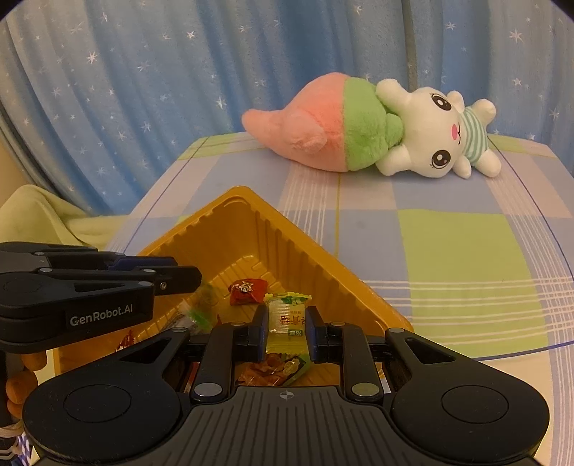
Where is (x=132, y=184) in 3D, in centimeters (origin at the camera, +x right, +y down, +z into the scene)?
(-56.1, -23.3, 84.2)

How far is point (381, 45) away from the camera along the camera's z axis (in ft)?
1.093

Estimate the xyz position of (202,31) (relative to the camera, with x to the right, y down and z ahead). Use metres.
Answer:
(-0.169, -0.436, 0.389)

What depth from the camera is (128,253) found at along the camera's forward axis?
0.340m

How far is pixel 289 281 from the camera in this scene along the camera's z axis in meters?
0.235

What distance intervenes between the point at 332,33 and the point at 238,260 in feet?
1.680

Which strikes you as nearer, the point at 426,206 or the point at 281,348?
the point at 281,348

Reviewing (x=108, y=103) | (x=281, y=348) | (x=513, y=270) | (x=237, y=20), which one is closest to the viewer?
(x=281, y=348)

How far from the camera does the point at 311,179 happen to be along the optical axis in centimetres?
36.0

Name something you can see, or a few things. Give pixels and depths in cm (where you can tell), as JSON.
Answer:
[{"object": "red wrapped candy", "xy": [248, 289], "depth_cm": 23.9}, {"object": "blue curtain", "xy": [143, 89], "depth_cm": 51.7}, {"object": "orange tray", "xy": [294, 247], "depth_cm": 20.3}, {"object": "orange-and-green packet", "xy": [276, 369], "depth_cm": 18.4}, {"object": "pale yellow-green cloth", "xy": [43, 214]}, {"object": "yellow-green wrapped candy", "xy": [287, 318], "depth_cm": 14.0}]

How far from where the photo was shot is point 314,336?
0.100 meters

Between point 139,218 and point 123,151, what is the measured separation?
432mm

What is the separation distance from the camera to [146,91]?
52.1 centimetres

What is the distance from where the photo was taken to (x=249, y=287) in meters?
0.242

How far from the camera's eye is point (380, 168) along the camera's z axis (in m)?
0.319

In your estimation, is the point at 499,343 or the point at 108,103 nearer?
the point at 499,343

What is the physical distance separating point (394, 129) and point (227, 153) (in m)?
0.308

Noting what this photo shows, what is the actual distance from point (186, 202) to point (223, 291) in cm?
19.5
